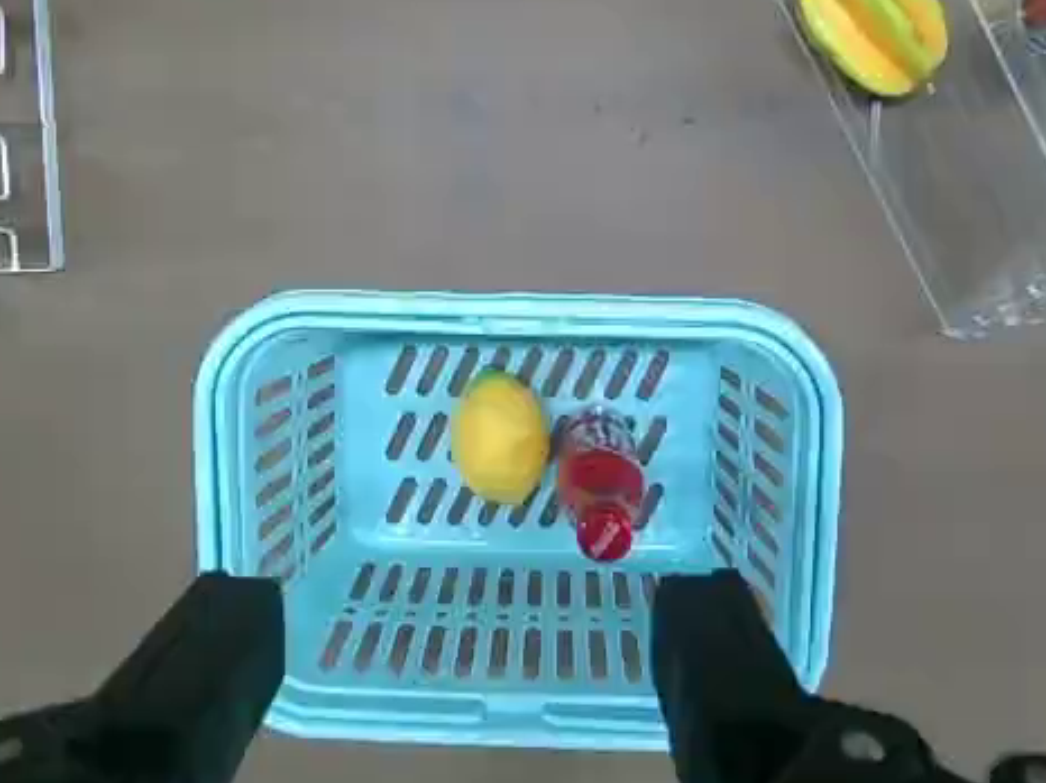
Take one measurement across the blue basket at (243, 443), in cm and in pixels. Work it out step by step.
Real size: about 32.2 cm
Opposite edges: (195, 514), (837, 528)
Apparent size = sqrt((837 - 195)^2 + (528 - 514)^2) = 642 px
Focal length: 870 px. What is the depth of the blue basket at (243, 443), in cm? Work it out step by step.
Distance from the camera = focal length * real size / apparent size = 870 * 32.2 / 642 = 43.6 cm
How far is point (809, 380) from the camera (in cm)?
42.3
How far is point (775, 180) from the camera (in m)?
0.585
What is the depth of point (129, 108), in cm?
59.6
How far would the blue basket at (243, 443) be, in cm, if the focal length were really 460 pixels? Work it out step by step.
Distance from the camera = focal length * real size / apparent size = 460 * 32.2 / 642 = 23.1 cm
